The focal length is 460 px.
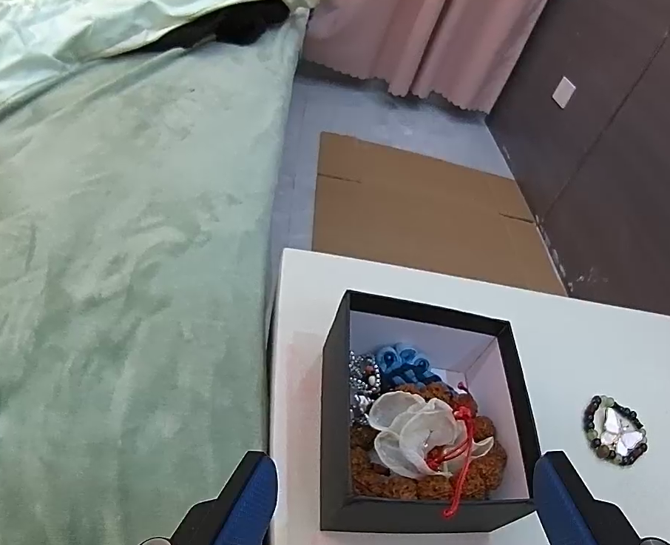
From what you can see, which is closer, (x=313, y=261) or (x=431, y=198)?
(x=313, y=261)

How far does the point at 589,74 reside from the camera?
44.28 inches

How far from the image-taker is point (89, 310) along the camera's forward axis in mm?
266

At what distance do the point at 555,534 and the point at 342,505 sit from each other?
0.110m

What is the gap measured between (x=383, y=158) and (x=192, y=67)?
2.875 feet

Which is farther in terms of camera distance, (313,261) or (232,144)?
(232,144)

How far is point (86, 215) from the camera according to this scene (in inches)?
12.69

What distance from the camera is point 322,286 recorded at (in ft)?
1.061

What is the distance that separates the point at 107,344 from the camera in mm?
254

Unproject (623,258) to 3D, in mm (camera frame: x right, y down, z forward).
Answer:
(677, -53, 926)

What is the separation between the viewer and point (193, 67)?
0.545m

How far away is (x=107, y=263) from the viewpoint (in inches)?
11.65

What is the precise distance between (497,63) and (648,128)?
30.86 inches

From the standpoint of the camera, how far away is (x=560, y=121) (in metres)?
1.253

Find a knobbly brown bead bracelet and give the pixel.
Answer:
(399,475)

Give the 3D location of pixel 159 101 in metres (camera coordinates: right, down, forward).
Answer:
(-0.202, -0.196, 0.465)

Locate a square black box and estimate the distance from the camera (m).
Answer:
(425, 416), 0.217 m

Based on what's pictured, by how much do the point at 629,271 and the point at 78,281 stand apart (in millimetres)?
1056

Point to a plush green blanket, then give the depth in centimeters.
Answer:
[29, 283], 26.7 centimeters

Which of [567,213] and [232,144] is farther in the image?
[567,213]
